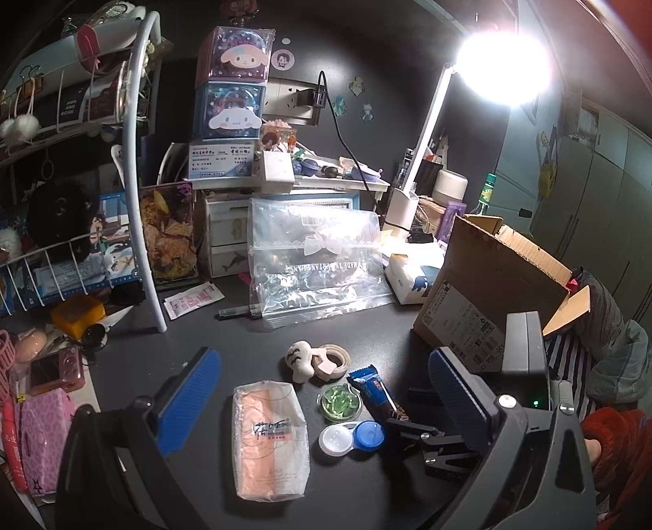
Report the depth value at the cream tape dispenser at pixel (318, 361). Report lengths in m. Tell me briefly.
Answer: Maybe 0.262m.
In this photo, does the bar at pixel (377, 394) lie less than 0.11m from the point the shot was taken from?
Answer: no
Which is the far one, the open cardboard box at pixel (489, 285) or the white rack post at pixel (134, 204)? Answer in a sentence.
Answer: The open cardboard box is more distant.
